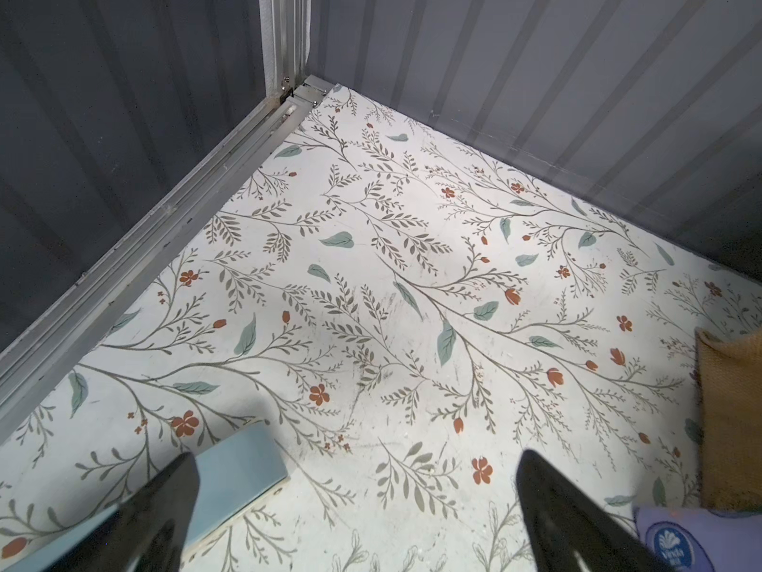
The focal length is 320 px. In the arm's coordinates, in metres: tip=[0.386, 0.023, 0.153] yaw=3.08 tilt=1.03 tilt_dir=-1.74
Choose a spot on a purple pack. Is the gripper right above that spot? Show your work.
Purple pack: pixel (703, 541)
Going straight down, the gripper lands at: (319, 484)
Error right in the picture ≈ 0.231 m
Error up in the picture ≈ -0.030 m
Picture right, in the arm's axes = (cos(yaw), sin(yaw)) = (cos(3.08), sin(3.08)) = (-0.998, 0.062)
Picture up, in the arm's axes = (-sin(yaw), cos(yaw)) = (-0.062, -0.998)
Move = error right × picture right + error up × picture up = 0.231 × (-0.998, 0.062) + (-0.030) × (-0.062, -0.998) = (-0.229, 0.044) m
Target = tip + move = (0.386, 0.023) + (-0.229, 0.044) = (0.157, 0.067) m
Distance to move = √((-0.229)² + 0.044²) = 0.233 m
Lined up (within 0.02 m)? 0.233 ≥ 0.02, so no
